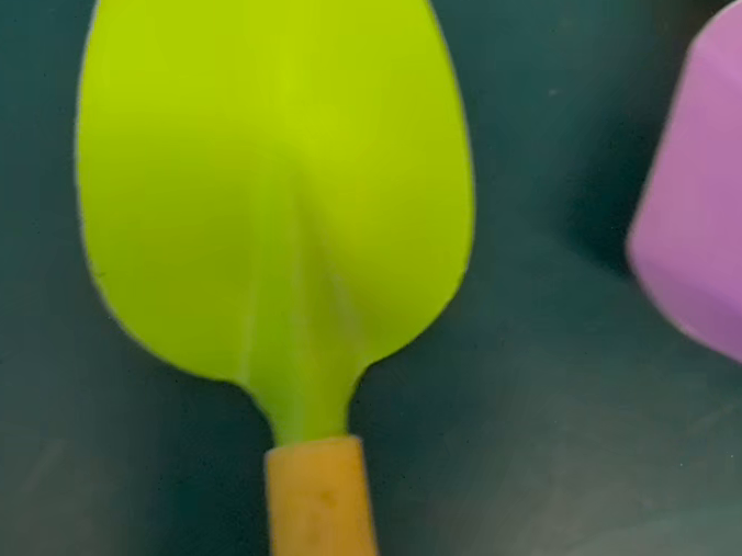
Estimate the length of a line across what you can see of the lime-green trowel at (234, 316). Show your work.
Actual size ≈ 5.7 cm
Edge pixels: (114, 316), (435, 316)
Size in pixels = 435 - 114 = 321 px
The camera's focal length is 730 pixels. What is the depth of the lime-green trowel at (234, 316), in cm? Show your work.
Depth = focal length · actual size / size in pixels = 730 · 5.7 / 321 = 13.0 cm
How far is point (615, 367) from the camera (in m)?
0.155
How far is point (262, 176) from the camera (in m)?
0.132
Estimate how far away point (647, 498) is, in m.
0.155
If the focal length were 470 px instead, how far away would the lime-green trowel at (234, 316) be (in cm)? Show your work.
Depth = focal length · actual size / size in pixels = 470 · 5.7 / 321 = 8.3 cm
